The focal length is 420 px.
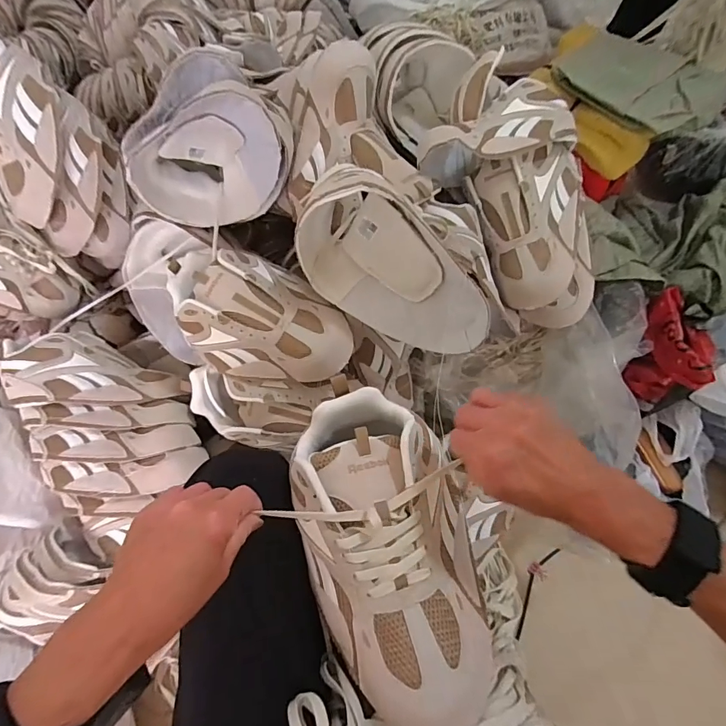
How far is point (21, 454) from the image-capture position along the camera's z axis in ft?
1.87

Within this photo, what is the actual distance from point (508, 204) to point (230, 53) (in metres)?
0.65

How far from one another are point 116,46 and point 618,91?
109.5 centimetres

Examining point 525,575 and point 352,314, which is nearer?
point 352,314

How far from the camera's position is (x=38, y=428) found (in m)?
0.56

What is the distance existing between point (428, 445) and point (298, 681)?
0.21 meters

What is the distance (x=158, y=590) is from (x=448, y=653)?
0.20 m

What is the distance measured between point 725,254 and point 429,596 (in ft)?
3.14

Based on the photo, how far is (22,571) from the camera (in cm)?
50.9

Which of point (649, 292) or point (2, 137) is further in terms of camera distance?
point (649, 292)

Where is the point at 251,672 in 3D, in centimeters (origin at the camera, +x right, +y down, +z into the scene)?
(-8.5, 23.5, 31.6)

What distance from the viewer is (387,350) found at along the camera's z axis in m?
0.58

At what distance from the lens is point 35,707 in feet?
0.64

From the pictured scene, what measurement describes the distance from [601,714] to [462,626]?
1.589 ft

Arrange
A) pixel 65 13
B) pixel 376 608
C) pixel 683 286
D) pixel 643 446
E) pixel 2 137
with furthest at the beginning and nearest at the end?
pixel 65 13, pixel 683 286, pixel 643 446, pixel 2 137, pixel 376 608

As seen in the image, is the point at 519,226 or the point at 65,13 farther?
the point at 65,13

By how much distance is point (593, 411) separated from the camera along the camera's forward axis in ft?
1.82

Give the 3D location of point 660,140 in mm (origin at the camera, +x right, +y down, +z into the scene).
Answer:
(702, -524, 980)

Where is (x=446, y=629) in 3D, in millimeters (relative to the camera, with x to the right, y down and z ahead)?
(62, 200, 311)

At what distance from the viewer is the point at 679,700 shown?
24.85 inches

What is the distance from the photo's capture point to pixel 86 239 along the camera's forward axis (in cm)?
64.8

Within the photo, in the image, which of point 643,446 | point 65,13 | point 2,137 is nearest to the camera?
point 2,137

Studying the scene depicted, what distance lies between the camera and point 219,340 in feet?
1.75
